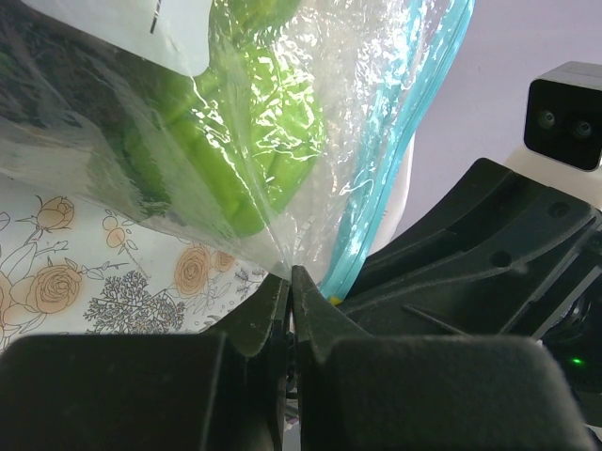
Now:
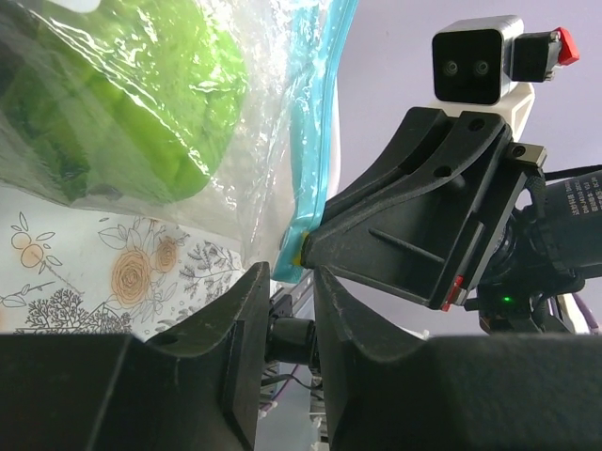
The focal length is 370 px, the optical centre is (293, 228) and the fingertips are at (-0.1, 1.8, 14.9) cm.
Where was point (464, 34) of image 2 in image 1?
[568, 87]
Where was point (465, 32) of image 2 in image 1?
[569, 86]
